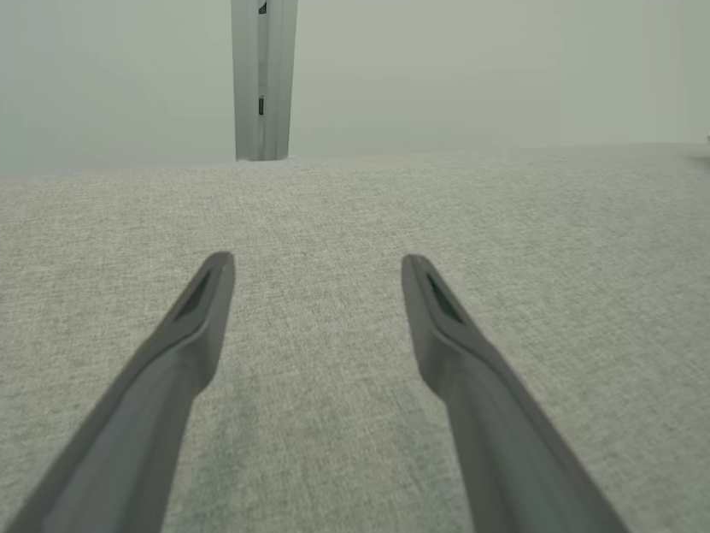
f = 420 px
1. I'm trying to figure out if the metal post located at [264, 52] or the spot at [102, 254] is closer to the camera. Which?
The closer one is the spot at [102, 254].
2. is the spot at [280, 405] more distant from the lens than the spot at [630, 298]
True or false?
false
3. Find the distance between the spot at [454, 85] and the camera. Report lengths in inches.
Roughly 25.0 in.
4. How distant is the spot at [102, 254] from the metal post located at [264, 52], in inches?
17.0 in or so.
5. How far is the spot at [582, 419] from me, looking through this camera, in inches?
Around 5.3 in.
